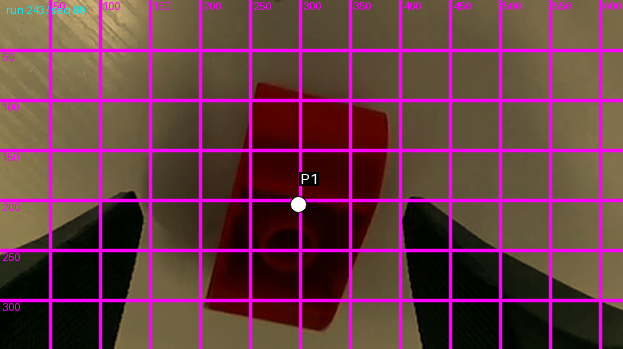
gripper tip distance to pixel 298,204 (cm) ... 1.4
